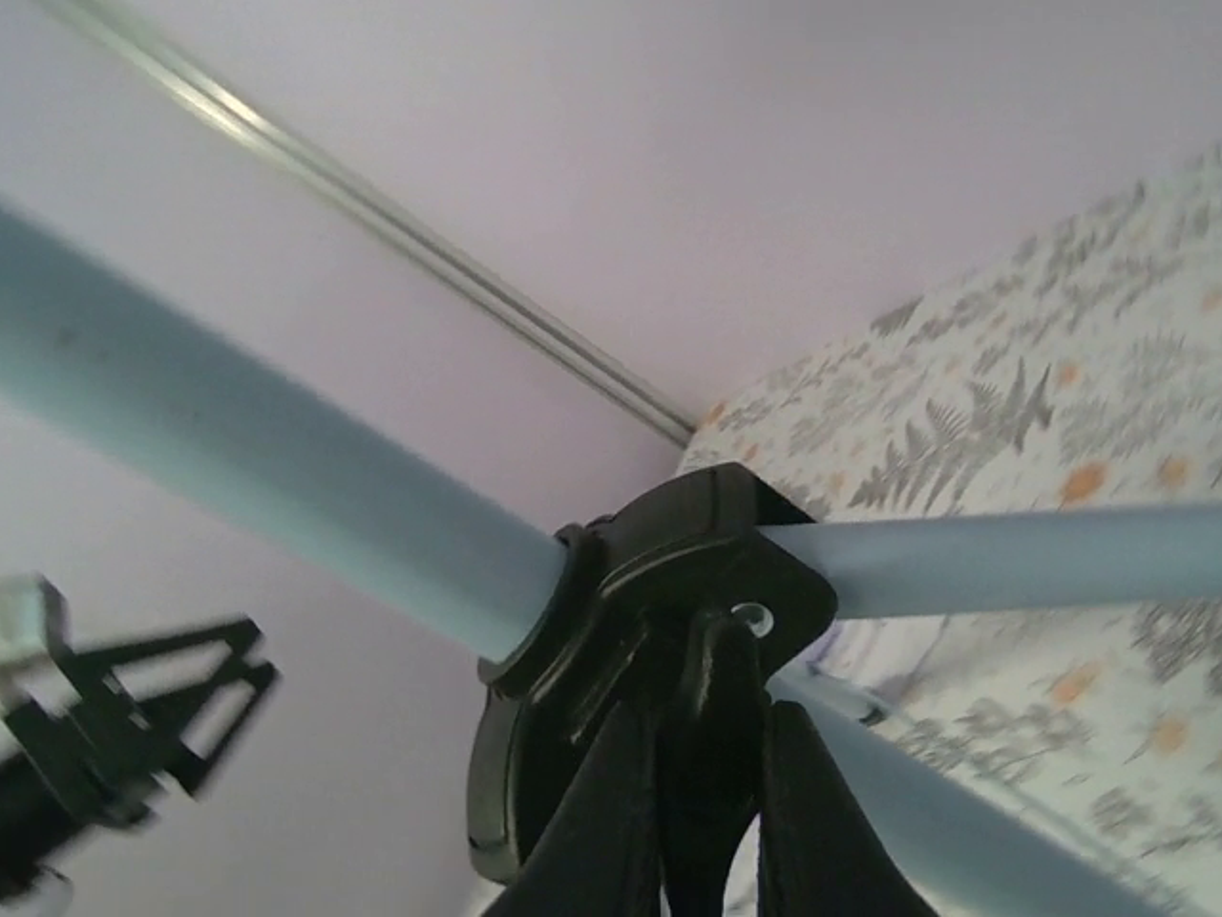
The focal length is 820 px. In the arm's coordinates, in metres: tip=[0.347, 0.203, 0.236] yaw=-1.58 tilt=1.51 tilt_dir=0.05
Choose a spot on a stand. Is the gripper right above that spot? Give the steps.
Stand: at (10, 306)
Spot straight below the gripper: below the picture
Gap right in the picture: about -0.019 m
Gap up in the picture: about 0.023 m
Picture right, in the arm's axes = (cos(yaw), sin(yaw)) = (cos(-1.58), sin(-1.58)) = (-0.009, -1.000)
Picture up, in the arm's axes = (-sin(yaw), cos(yaw)) = (1.000, -0.009)
Move = gap right * picture right + gap up * picture up = -0.019 * (-0.009, -1.000) + 0.023 * (1.000, -0.009) = (0.023, 0.019) m
Goal = tip + move = (0.347, 0.203) + (0.023, 0.019) = (0.370, 0.222) m
Distance to move = sqrt(0.023^2 + 0.019^2) = 0.030 m
Lined up (within 0.02 m)? 0.030 >= 0.02, so no
